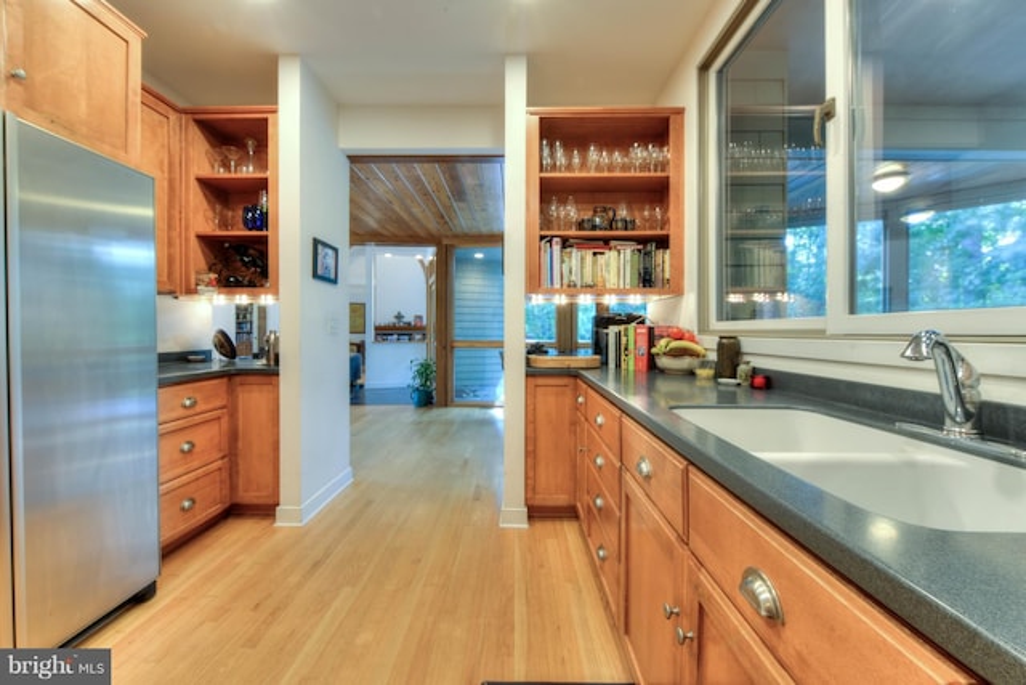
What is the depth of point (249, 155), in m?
2.688
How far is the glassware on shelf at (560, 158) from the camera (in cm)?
256.2
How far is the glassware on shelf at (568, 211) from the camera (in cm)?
264.5
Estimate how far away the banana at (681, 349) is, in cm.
210.2
